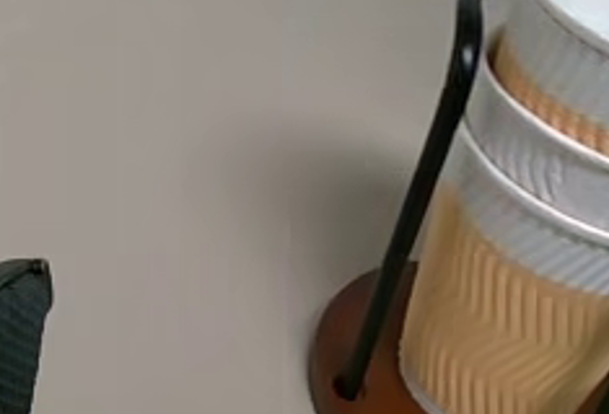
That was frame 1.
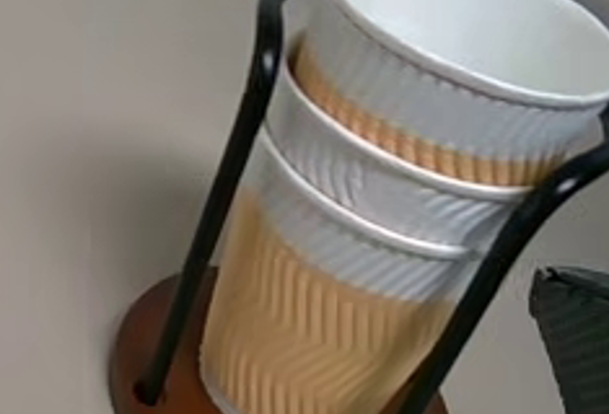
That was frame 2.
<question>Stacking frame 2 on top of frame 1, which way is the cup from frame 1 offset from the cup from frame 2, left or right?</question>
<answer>right</answer>
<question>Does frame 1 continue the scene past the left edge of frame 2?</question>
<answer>yes</answer>
